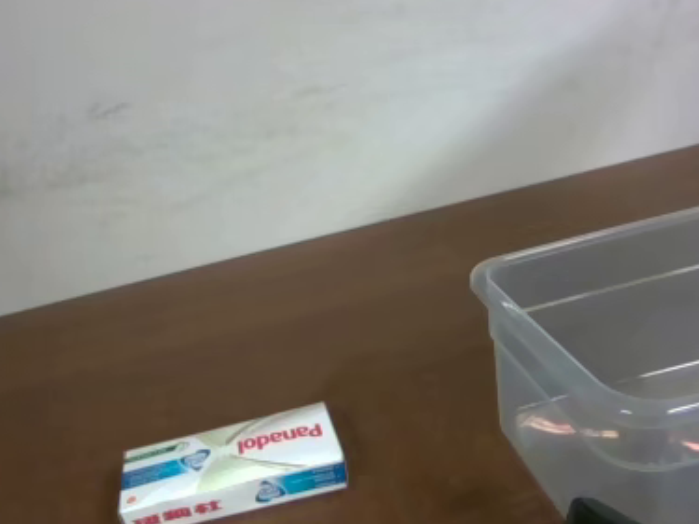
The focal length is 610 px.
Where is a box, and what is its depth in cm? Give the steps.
Pixel: (256, 465)
Edges: (119, 498), (338, 443)
Size in pixels = sqrt((338 - 119)^2 + (498 - 443)^2) = 226 px
True size: about 12.2 cm
Depth = focal length * true size / size in pixels = 610 * 12.2 / 226 = 32.9 cm
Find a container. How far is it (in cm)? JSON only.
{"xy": [677, 321], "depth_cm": 33.2}
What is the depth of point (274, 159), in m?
0.60
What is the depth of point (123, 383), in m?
0.48
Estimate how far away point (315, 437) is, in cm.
33.4
